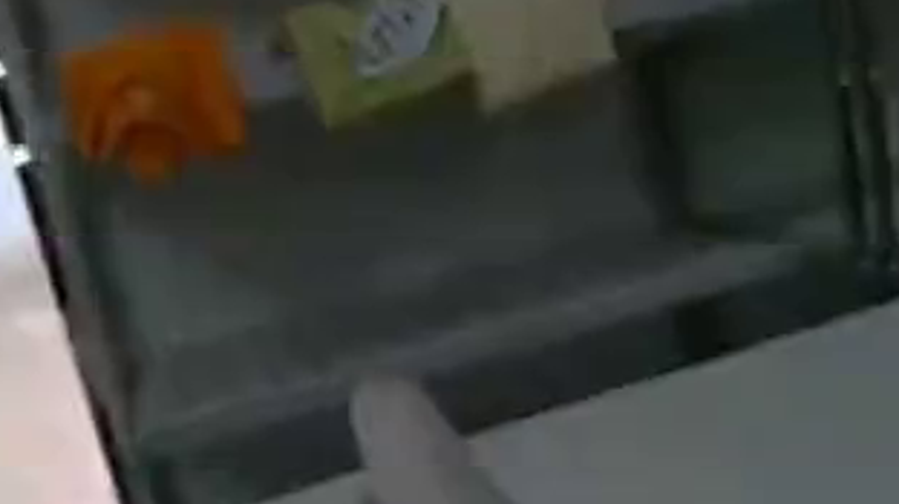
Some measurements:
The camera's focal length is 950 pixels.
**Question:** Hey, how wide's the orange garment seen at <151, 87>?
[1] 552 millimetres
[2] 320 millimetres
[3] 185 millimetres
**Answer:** 3

